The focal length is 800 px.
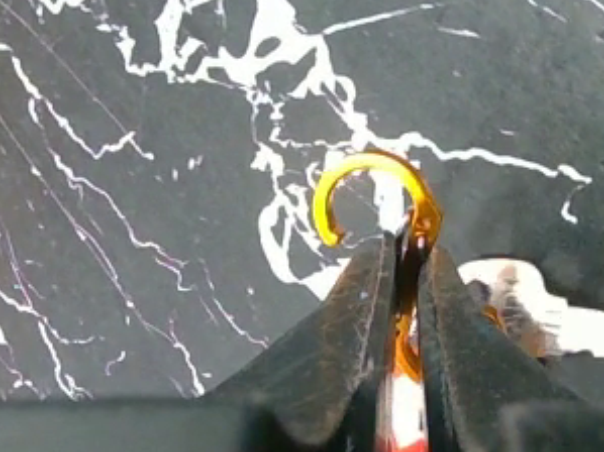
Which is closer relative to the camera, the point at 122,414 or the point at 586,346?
the point at 122,414

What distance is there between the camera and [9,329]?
11.88 inches

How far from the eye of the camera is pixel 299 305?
0.21 metres

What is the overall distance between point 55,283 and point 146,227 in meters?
0.05

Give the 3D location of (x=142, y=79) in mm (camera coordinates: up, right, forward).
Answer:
(42, -45, 232)

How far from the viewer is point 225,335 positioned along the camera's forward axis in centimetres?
22.6

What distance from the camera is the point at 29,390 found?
0.981 ft

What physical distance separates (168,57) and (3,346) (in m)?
0.14

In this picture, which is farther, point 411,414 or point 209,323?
point 209,323

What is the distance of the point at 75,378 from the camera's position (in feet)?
0.91

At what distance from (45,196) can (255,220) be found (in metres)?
0.10

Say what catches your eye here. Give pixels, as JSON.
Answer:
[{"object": "orange-yellow keyring", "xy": [372, 192]}]

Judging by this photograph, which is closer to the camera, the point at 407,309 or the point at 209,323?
the point at 407,309

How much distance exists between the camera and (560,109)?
0.493ft

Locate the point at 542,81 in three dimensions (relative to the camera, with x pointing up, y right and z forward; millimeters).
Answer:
(29, 48, 152)

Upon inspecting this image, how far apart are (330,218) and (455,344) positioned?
61 mm

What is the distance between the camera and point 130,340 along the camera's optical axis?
0.838ft

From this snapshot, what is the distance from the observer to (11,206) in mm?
288
